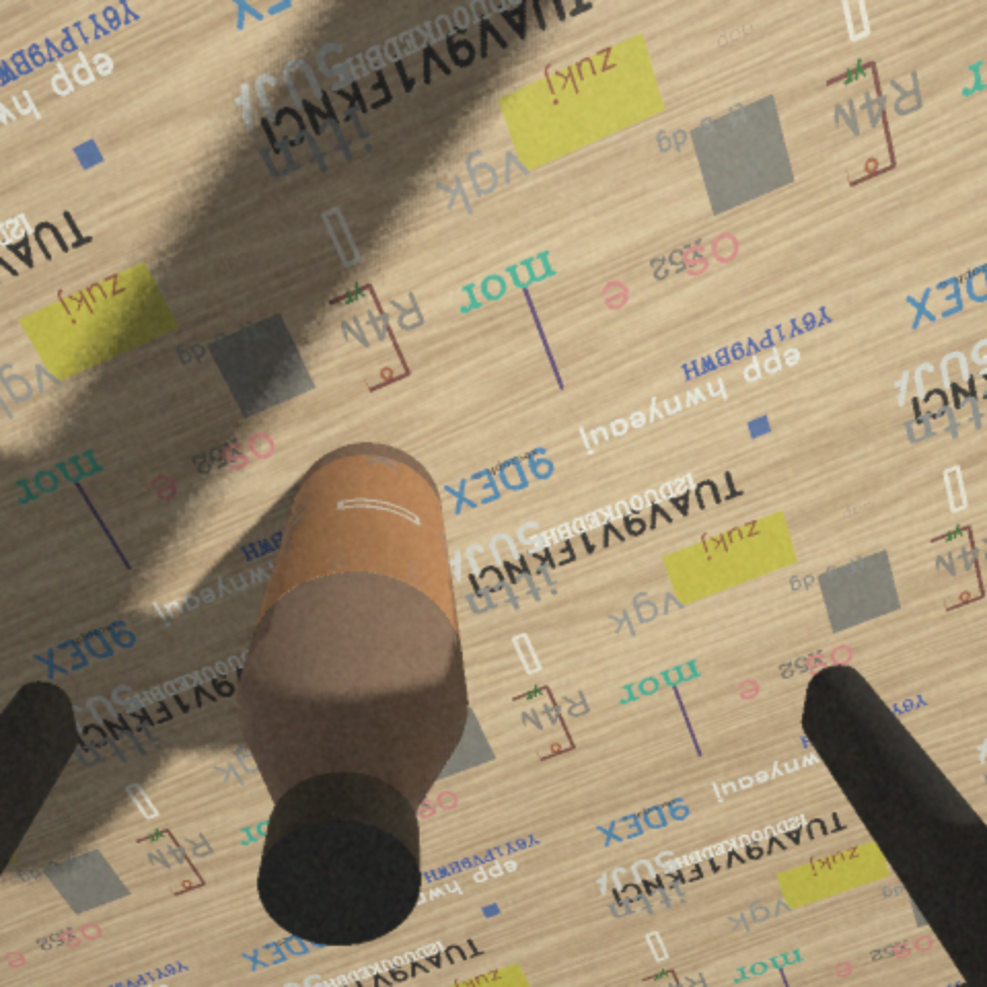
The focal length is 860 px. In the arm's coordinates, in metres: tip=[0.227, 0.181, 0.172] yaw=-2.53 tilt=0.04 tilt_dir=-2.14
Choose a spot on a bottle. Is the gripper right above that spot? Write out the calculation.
Bottle: pixel (352, 693)
Going straight down, the gripper lands at: (411, 380)
Error right in the image ~ -0.016 m
Error up in the image ~ -0.032 m
Image right, in the arm's axes = (cos(yaw), sin(yaw)) = (cos(-2.53), sin(-2.53)) = (-0.819, -0.574)
Image up, in the arm's axes = (-sin(yaw), cos(yaw)) = (0.574, -0.819)
Move = error right * image right + error up * image up = -0.016 * (-0.819, -0.574) + (-0.032) * (0.574, -0.819) = (-0.005, 0.035) m
Target = tip + move = (0.227, 0.181) + (-0.005, 0.035) = (0.222, 0.216) m
Length of the move = sqrt((-0.005)**2 + 0.035**2) = 0.035 m
Lined up (within 0.02 m)? 0.035 >= 0.02, so no
